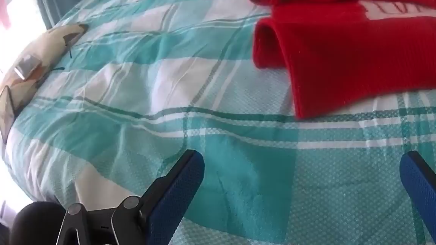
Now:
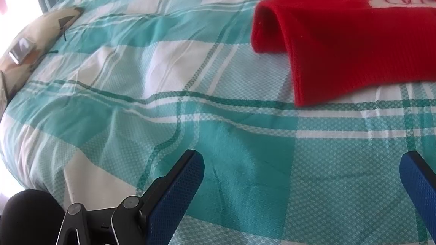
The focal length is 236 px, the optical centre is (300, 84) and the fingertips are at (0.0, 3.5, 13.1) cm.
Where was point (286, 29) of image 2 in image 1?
[285, 45]
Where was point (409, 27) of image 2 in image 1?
[404, 38]
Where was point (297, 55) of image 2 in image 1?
[296, 70]
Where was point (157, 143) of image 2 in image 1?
[165, 156]
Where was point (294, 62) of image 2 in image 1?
[294, 77]
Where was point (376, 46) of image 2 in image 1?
[372, 58]
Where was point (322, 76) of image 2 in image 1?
[320, 89]
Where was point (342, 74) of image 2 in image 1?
[340, 87]
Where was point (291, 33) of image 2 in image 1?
[289, 49]
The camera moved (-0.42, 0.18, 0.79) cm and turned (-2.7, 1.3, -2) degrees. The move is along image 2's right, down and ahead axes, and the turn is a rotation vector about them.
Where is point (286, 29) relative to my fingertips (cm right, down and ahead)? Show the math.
In image 1: (285, 45)
Lens distortion: small
Corrected for the turn = (285, 45) rotated by (2.7, -1.3, 2) degrees = (281, 33)
Shift in x = 281 - 286 = -5 px, too small to triangulate
Estimated depth ~ 16.6 cm
Right of the camera = (x - centre x) * depth / focal length = (286 - 300) * 16.6 / 236 = -1.0 cm
Down from the camera = (y - centre y) * depth / focal length = (29 - 84) * 16.6 / 236 = -3.9 cm
Offset = (right, down, depth) - fingertips = (-1.0, -3.9, 16.6) - (0.0, 3.5, 13.1) = (-1.0, -7.4, 3.5) cm
Between the fingers? no
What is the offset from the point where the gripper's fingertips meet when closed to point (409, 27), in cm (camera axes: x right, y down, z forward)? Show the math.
In image 1: (404, 38)
Lens distortion: too large to triangulate
Estimated depth ~ 17.8 cm
Right of the camera ~ 9.1 cm
Down from the camera ~ -4.8 cm
Offset = (right, down, depth) - fingertips = (9.1, -4.8, 17.8) - (0.0, 3.5, 13.1) = (9.1, -8.3, 4.7) cm
Between the fingers? no
